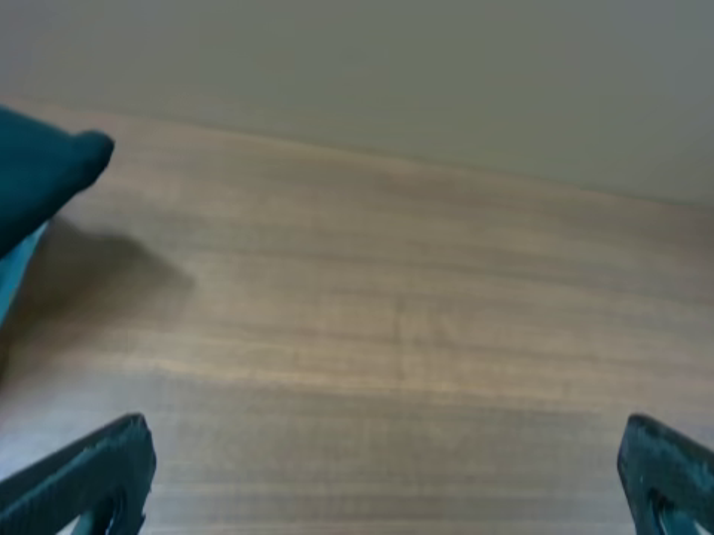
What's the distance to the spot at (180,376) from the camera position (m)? It's about 0.318 metres away.
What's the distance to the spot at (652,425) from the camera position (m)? It's about 0.082 metres away.
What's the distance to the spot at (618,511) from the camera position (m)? It's about 0.285 metres away.
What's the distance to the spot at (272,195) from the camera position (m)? It's about 0.508 metres away.
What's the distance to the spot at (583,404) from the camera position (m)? It's about 0.349 metres away.
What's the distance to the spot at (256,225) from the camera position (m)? It's about 0.463 metres away.
